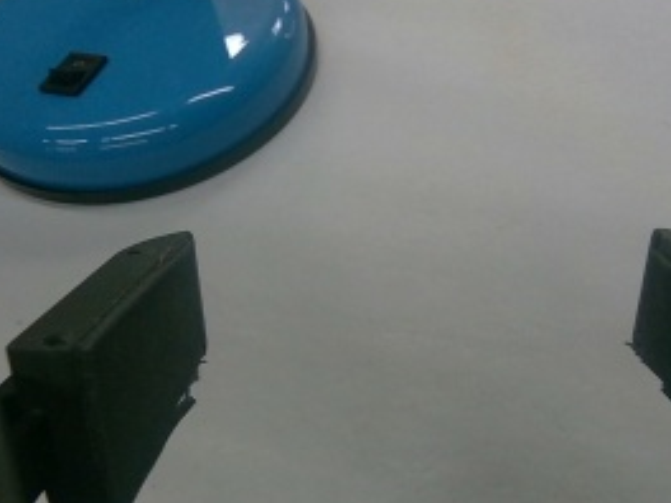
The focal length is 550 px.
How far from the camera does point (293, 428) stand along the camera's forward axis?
0.474 ft

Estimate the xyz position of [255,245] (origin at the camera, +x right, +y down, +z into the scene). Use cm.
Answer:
(-2.5, -0.2, 18.1)

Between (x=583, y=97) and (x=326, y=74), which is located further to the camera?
(x=326, y=74)

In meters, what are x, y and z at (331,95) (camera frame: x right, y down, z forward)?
(-0.001, -0.061, 0.220)

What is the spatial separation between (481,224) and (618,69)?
0.098 meters

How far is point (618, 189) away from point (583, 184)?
1.1cm

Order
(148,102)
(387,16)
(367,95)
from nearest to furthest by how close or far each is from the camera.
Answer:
1. (148,102)
2. (367,95)
3. (387,16)

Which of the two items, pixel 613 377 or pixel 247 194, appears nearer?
pixel 613 377

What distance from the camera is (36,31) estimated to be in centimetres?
22.2

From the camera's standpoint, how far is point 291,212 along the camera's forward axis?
0.615ft

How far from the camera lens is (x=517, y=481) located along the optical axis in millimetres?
129

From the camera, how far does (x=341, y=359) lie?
0.505ft

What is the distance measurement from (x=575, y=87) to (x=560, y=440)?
0.454 feet

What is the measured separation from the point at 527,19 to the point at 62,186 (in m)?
0.197

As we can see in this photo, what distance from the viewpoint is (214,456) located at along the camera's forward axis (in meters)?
0.143

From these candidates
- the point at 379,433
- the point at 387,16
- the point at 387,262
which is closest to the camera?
the point at 379,433

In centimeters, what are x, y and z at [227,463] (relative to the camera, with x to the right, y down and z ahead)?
(-2.7, 5.4, 14.1)

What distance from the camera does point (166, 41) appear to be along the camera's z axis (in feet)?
0.689

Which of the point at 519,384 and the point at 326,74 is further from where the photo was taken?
the point at 326,74

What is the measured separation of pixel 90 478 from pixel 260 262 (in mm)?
110

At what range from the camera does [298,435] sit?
14.3 cm

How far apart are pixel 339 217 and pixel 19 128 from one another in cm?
11.1

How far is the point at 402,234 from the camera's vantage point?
6.96 inches
